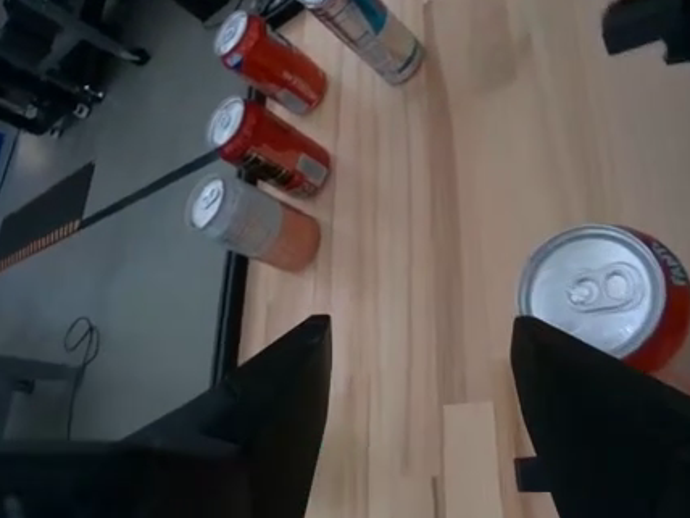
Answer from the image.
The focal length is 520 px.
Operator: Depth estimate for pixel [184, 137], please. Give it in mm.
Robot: It's 2668 millimeters away.
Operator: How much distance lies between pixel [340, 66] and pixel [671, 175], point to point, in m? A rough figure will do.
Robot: roughly 0.42 meters
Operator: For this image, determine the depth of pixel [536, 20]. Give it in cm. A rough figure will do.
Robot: The camera is 40 centimeters from pixel [536, 20].
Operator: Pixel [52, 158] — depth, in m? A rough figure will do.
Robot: The depth is 3.90 meters.
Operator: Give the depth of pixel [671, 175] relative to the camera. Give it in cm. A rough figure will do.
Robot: Estimated at 30 centimeters.
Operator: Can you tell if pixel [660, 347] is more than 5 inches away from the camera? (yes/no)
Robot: yes
